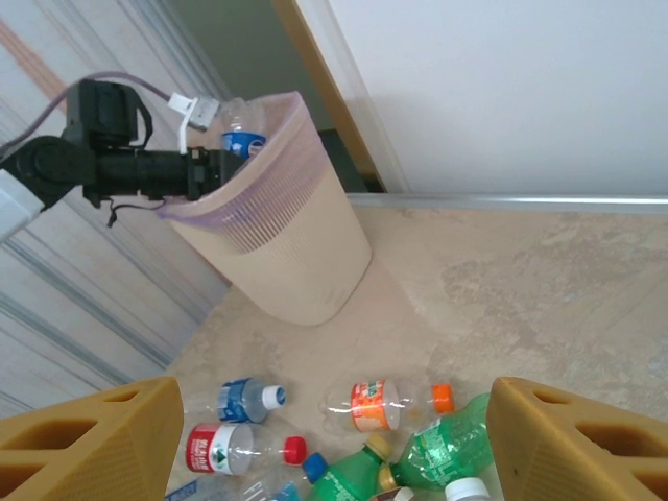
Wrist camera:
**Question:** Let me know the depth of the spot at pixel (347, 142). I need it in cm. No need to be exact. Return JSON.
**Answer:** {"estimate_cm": 91}

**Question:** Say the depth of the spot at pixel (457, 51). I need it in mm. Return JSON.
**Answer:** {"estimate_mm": 624}

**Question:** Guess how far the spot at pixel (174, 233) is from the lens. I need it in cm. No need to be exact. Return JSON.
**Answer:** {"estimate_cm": 85}

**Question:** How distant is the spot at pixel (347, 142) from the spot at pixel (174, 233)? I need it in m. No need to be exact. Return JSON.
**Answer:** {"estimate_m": 0.42}

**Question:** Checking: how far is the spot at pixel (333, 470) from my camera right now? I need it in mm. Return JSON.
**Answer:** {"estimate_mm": 442}

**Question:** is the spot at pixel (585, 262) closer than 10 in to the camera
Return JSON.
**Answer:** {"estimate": false}

